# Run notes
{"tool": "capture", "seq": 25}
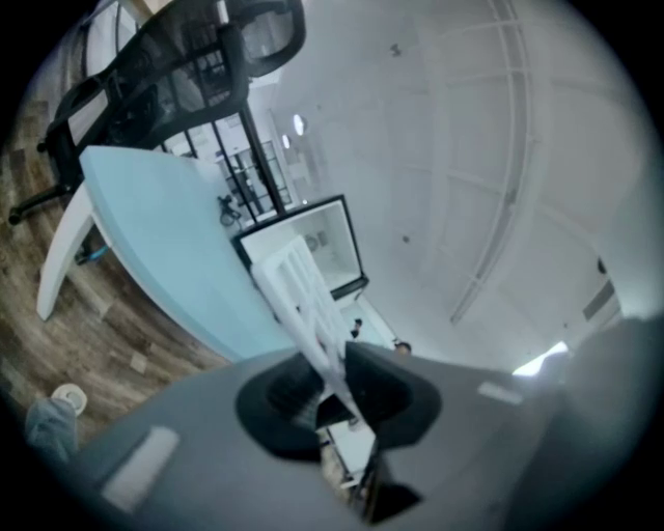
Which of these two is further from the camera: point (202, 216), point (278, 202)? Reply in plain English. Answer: Comparing point (202, 216) with point (278, 202), the object at greater depth is point (278, 202).
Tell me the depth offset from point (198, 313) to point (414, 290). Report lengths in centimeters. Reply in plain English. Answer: The difference in camera distance, point (414, 290) minus point (198, 313), is 325.3 cm.
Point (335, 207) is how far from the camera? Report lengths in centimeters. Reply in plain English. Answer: Point (335, 207) is at a depth of 64.3 cm.
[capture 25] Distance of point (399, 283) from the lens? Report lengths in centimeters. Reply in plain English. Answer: Point (399, 283) appears at a camera distance of 362.6 cm.
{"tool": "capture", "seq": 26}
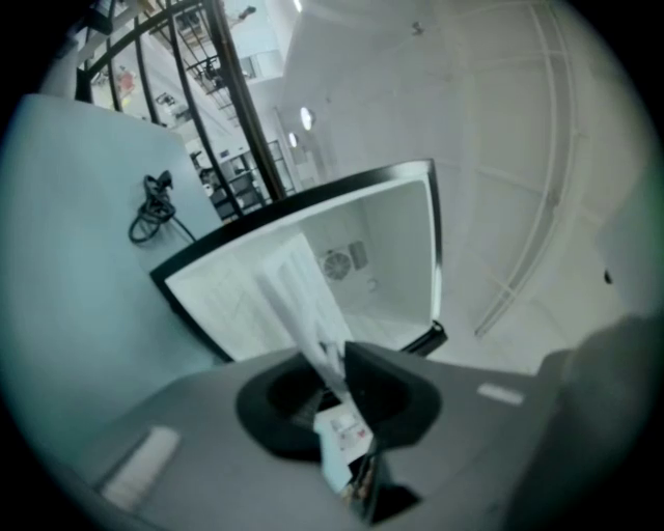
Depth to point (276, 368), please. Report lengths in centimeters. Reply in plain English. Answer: In camera coordinates, point (276, 368) has a depth of 6.4 cm.
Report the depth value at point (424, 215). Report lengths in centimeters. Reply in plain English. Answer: The distance from the camera to point (424, 215) is 24.1 cm.
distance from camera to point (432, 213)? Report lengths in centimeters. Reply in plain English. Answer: The depth of point (432, 213) is 23.3 cm.
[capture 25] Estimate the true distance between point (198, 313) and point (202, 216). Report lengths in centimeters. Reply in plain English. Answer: Point (198, 313) and point (202, 216) are 30.4 cm apart.
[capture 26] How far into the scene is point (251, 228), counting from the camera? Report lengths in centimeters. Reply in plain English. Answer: Point (251, 228) appears at a camera distance of 16.3 cm.
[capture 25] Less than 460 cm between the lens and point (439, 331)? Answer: yes
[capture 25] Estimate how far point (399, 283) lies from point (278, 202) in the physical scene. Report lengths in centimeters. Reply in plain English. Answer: The estimated distance from point (399, 283) to point (278, 202) is 343.0 cm.
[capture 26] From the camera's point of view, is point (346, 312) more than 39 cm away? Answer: yes
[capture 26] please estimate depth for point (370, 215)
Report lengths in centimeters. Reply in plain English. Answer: The distance between the lens and point (370, 215) is 39.2 cm.
